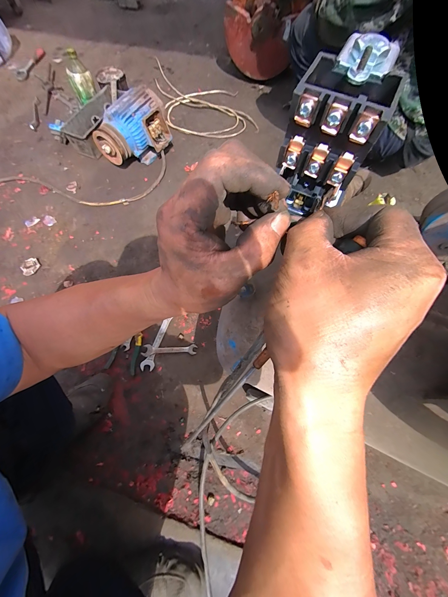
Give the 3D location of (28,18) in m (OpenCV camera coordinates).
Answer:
(-1.150, -1.653, 1.354)

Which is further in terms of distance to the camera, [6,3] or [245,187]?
[6,3]

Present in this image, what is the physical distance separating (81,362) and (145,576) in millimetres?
467

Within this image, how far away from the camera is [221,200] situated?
0.429 ft

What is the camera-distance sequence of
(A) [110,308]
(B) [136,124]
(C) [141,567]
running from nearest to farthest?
(A) [110,308], (C) [141,567], (B) [136,124]

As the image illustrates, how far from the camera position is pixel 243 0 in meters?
0.983

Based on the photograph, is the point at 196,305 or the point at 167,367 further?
the point at 167,367

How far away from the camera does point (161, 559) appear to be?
0.456 metres

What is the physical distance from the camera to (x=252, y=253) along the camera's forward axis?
0.137 m

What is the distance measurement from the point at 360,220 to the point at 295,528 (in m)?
0.167

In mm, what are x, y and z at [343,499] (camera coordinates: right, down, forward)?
(53, 90, 103)

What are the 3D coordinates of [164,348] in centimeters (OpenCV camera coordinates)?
(-17.1, 14.2, 65.6)

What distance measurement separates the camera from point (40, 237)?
80.5 cm

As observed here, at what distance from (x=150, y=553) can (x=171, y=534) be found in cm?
4.6

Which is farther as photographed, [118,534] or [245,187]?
[118,534]

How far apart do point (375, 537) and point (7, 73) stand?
2.272 m

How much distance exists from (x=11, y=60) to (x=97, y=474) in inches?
80.32

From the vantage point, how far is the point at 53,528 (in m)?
0.487

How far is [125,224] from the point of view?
0.818m

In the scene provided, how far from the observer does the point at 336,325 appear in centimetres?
10.0

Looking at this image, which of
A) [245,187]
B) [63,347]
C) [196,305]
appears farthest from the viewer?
[63,347]

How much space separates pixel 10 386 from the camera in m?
0.252

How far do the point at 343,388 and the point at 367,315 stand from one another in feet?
0.112
